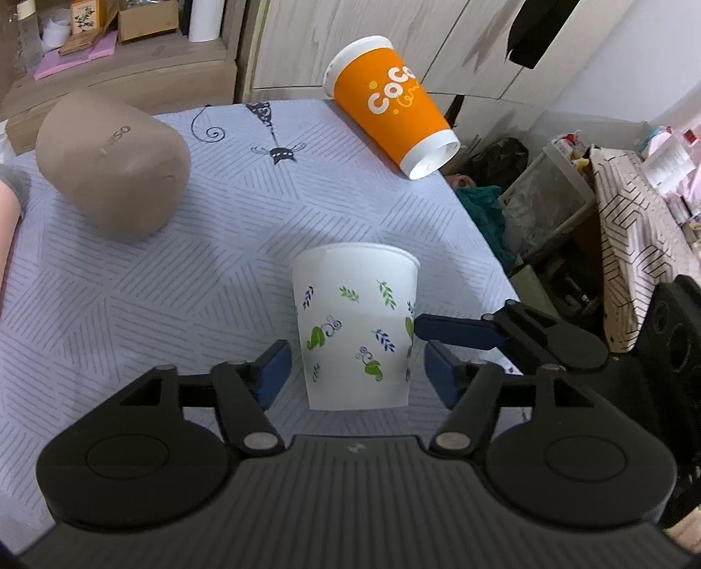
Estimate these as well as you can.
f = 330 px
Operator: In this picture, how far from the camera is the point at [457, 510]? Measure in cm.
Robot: 4.1
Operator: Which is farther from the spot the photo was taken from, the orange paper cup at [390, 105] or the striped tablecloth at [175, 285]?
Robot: orange paper cup
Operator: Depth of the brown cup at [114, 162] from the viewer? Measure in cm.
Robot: 12.7
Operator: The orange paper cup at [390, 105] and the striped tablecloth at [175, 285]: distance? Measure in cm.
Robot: 22.1
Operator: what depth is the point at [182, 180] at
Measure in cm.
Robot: 17.6
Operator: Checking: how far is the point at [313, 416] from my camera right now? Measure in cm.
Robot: 17.3
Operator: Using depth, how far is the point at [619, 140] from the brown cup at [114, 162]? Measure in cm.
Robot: 133.9
